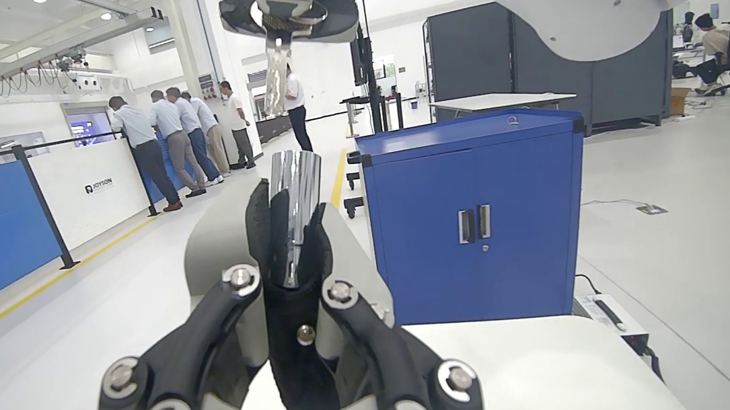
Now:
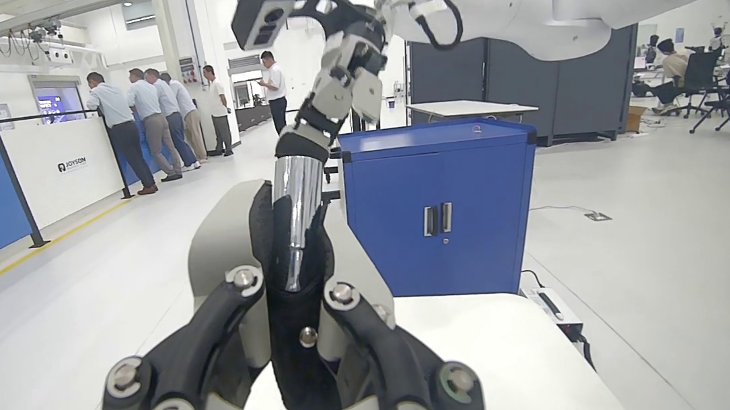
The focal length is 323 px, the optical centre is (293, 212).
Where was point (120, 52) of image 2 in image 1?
[144, 76]
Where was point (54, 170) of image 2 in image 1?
[82, 192]
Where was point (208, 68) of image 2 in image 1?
[225, 83]
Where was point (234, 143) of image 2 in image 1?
[256, 155]
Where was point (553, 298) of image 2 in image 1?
[612, 305]
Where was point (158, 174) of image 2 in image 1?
[182, 190]
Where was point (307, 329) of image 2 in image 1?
moved
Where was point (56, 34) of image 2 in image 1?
[82, 62]
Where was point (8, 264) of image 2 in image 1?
[40, 286]
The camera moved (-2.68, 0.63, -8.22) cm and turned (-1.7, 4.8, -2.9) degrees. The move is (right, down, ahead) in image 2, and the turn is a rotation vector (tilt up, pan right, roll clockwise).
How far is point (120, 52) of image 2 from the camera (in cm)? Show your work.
Match in image 1: (144, 76)
Lens distortion: small
Corrected for the turn = (144, 76) rotated by (1.7, -4.8, 2.9) degrees = (115, 50)
Disparity in x = 115 − 120 = -5 px, too small to triangulate
Estimated depth ≈ 608.8 cm
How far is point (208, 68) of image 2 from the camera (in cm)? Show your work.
Match in image 1: (225, 83)
Lens distortion: small
Corrected for the turn = (225, 83) rotated by (1.7, -4.8, 2.9) degrees = (202, 65)
Disparity in x = 202 − 208 = -6 px, too small to triangulate
Estimated depth ≈ 505.2 cm
